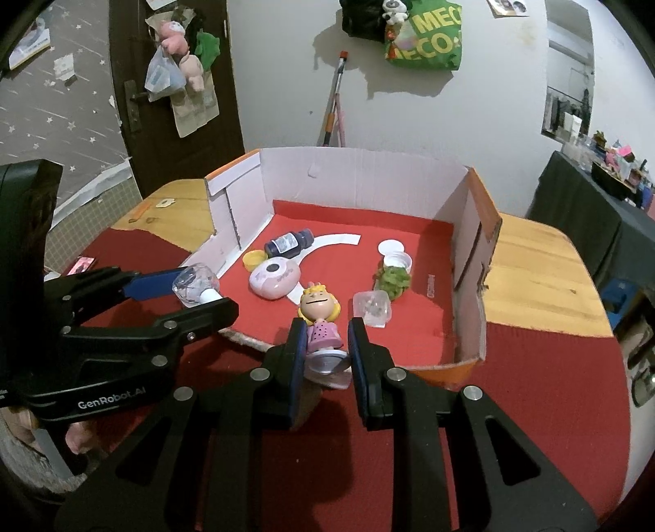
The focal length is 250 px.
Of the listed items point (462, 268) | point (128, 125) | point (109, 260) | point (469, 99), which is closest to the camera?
point (462, 268)

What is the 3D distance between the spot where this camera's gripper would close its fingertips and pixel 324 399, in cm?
8.6

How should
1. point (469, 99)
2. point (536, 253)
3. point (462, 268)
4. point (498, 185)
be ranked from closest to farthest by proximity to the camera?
1. point (462, 268)
2. point (536, 253)
3. point (469, 99)
4. point (498, 185)

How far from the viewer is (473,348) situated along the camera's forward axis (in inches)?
5.93

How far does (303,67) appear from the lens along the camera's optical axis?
1.058 meters

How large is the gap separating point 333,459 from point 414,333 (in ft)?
0.414

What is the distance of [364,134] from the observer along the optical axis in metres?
1.196

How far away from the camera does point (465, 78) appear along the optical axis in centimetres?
78.8

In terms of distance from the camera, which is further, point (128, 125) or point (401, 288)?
point (128, 125)

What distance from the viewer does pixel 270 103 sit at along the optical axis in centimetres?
127.5

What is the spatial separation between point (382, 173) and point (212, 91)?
54.52 inches

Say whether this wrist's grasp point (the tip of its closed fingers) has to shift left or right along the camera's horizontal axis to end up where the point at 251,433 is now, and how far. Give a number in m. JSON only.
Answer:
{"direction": "left", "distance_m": 0.020}

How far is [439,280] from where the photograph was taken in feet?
0.840

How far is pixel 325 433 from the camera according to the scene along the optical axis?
0.155 metres

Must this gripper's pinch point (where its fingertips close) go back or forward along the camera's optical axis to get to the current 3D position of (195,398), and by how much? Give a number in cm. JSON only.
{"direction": "back", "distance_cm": 6.7}

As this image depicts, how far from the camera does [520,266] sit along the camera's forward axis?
27.2 cm

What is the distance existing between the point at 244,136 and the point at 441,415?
1.791 m

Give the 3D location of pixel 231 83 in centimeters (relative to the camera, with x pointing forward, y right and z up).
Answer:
(121.9, -59.4, 112.1)

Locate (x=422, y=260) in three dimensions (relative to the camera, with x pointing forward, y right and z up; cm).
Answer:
(28.3, 11.5, 0.2)

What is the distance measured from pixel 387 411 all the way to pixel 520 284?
294 mm

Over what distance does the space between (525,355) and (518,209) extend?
1.290 metres

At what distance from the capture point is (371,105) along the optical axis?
1079 millimetres

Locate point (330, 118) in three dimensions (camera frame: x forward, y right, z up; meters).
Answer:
(1.097, 0.028, 0.703)

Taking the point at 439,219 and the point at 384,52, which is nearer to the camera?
the point at 439,219

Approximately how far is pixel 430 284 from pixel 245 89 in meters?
1.619

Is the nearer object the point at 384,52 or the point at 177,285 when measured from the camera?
the point at 177,285

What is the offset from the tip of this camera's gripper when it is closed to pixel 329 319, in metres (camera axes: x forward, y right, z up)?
(-0.002, 0.001, 0.007)
